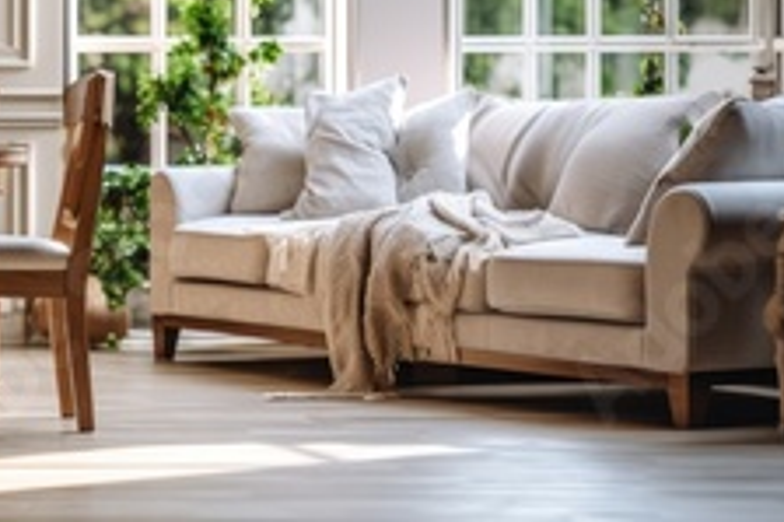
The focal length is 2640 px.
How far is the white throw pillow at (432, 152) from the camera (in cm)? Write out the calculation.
Endpoints: (480, 94), (400, 200)
Actual span ≈ 39.6 cm
Span in pixels = sqrt((480 - 400)^2 + (200 - 94)^2) = 133 px
Depth = focal length * actual span / span in pixels = 2640 * 39.6 / 133 = 786.0 cm
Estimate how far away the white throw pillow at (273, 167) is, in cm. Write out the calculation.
Endpoints: (268, 106), (268, 213)
Actual span ≈ 32.8 cm
Span in pixels = 213 - 106 = 107 px
Depth = focal length * actual span / span in pixels = 2640 * 32.8 / 107 = 809.3 cm
